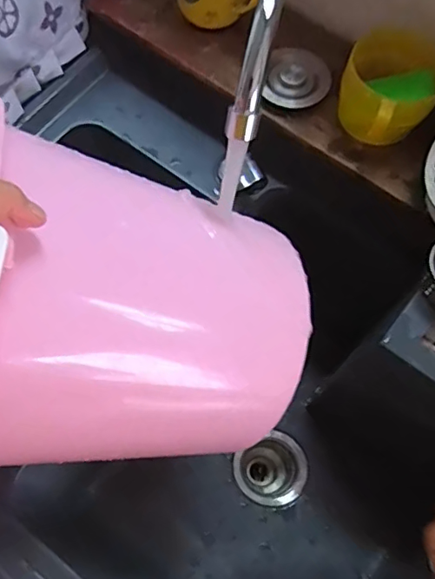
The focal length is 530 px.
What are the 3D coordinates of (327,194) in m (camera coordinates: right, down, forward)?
(0.128, -0.108, 0.670)

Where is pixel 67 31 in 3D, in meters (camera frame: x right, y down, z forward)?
(-0.191, -0.318, 0.689)

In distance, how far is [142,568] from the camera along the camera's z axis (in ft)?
2.187

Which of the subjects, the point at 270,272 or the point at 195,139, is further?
the point at 195,139

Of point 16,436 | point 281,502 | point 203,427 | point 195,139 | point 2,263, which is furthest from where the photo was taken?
point 281,502

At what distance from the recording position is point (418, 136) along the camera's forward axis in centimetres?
61.1

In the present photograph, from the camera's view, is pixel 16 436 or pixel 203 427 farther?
pixel 203 427

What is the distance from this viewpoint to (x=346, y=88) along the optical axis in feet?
1.958

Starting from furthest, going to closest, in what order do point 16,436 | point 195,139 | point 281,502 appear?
point 281,502
point 195,139
point 16,436

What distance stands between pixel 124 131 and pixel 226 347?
1.215ft

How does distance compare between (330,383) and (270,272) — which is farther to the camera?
(330,383)

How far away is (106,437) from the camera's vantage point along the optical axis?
0.426 meters

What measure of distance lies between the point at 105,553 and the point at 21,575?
0.753ft

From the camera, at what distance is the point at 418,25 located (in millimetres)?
597

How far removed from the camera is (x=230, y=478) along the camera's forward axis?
0.757 meters

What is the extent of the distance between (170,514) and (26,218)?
54.4 centimetres

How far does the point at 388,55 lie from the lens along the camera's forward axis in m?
0.612

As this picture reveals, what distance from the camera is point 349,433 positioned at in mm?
761

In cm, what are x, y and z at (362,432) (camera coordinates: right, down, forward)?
(20.3, 20.6, 75.5)

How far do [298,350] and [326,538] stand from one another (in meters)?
0.418

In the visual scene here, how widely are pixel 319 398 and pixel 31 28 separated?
606 millimetres

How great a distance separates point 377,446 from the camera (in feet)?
2.437

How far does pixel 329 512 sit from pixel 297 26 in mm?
633
